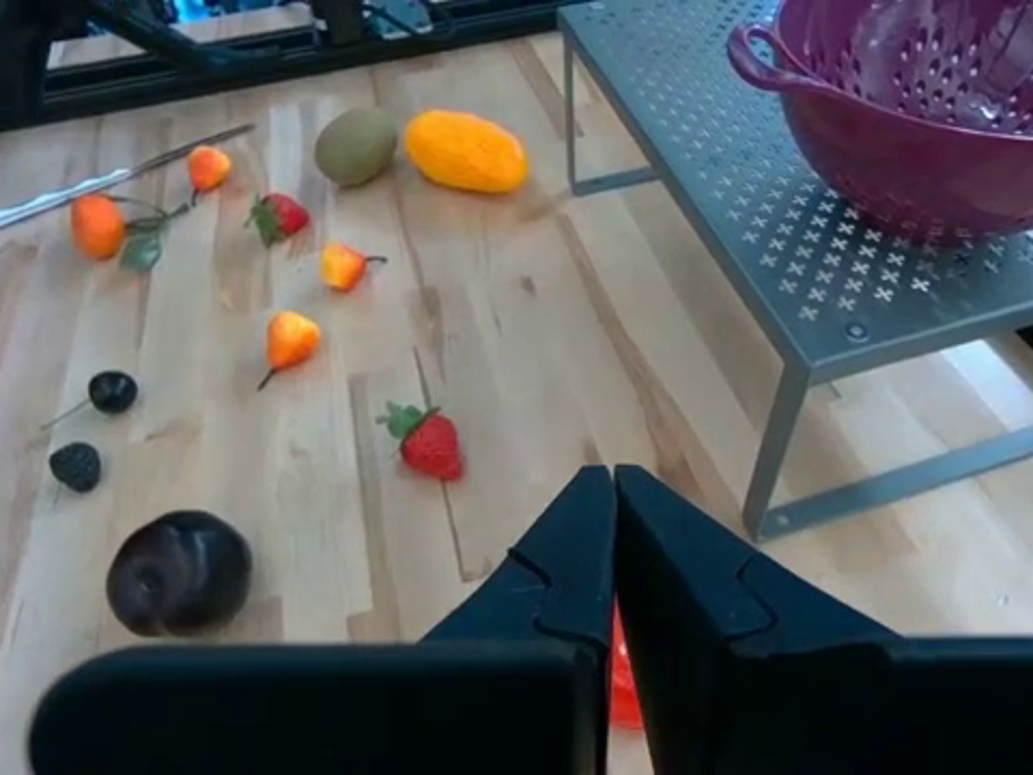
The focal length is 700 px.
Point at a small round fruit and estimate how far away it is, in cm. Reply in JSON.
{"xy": [181, 562], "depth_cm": 30.6}
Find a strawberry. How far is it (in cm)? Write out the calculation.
Position in the image: (425, 431)
Edges: (404, 408), (454, 478)
Size in the image = sqrt((454 - 404)**2 + (478 - 408)**2) = 86 px
True size ~ 4.9 cm
Distance = focal length * true size / size in the image = 700 * 4.9 / 86 = 39.9 cm
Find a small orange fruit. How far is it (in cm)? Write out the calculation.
Position in the image: (95, 214)
Edges: (97, 194), (97, 259)
Size in the image = 259 - 194 = 65 px
True size ~ 4.6 cm
Distance = focal length * true size / size in the image = 700 * 4.6 / 65 = 49.5 cm
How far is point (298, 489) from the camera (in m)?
0.384
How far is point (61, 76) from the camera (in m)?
0.682
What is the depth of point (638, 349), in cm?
43.7
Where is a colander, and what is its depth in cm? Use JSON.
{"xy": [984, 110], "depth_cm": 30.3}
